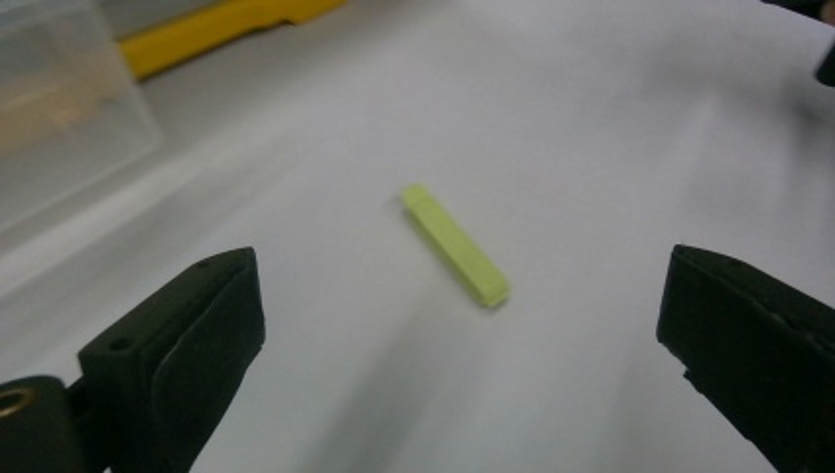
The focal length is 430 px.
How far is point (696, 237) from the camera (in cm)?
21.5
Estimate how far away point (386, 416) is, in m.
0.154
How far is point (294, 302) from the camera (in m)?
0.176
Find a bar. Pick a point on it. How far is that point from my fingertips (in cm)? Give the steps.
Where the fingertips would meet: pixel (454, 265), depth ≈ 11.4 cm
Bar: pixel (453, 245), depth ≈ 18.7 cm
Forward = object depth - fingertip depth = 18.7 - 11.4 = 7.3 cm
Right of the fingertips ≈ 0.6 cm
Down from the fingertips ≈ -0.4 cm
Distance = √(forward² + right² + down²) = √(7.3² + 0.6² + (-0.4)²) = 7.3 cm
